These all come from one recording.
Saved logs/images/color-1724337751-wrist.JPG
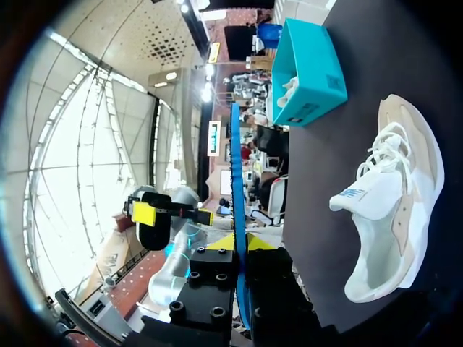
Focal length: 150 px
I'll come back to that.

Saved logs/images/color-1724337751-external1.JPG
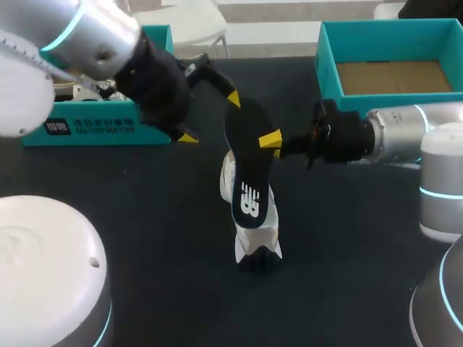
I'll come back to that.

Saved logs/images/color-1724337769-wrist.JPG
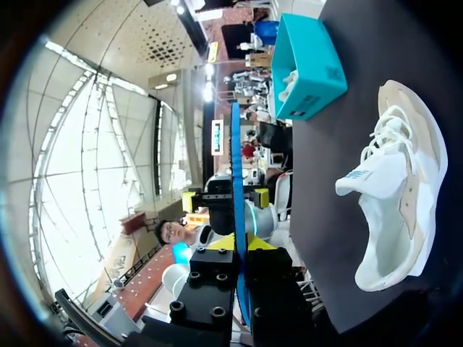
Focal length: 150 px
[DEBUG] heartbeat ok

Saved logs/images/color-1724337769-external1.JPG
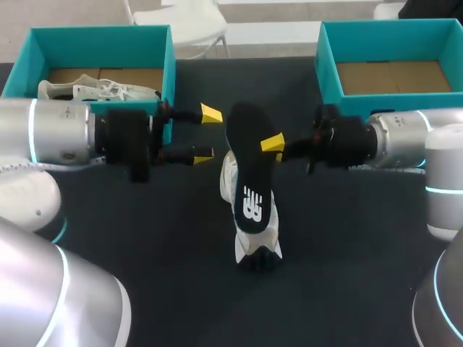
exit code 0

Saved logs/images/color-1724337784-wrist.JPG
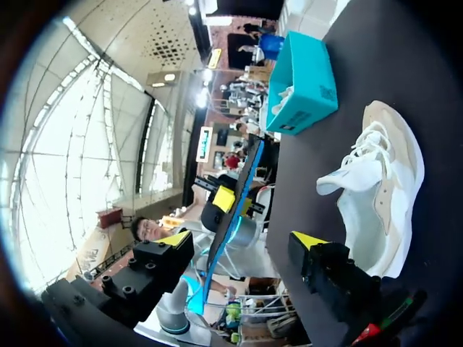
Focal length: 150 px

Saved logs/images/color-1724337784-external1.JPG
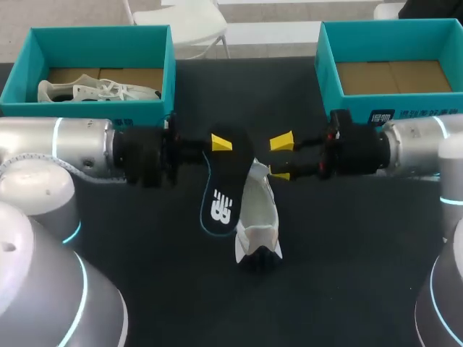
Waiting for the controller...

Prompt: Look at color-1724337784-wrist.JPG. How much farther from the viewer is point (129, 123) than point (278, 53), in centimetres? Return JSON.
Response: {"estimate_cm": 225.0}

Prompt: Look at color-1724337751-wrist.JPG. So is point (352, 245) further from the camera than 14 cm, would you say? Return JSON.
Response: {"estimate": true}

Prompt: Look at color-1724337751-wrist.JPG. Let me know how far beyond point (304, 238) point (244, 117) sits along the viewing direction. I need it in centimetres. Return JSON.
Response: {"estimate_cm": 320.8}

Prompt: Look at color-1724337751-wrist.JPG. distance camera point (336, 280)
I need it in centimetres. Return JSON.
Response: {"estimate_cm": 28.0}

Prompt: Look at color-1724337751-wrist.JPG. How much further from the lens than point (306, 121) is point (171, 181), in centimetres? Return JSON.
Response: {"estimate_cm": 614.7}

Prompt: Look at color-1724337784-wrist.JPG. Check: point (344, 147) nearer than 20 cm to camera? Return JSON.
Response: {"estimate": false}

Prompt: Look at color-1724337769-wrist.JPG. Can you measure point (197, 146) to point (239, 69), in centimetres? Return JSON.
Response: {"estimate_cm": 411.8}

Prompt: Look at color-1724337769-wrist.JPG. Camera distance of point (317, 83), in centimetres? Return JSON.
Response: {"estimate_cm": 27.7}

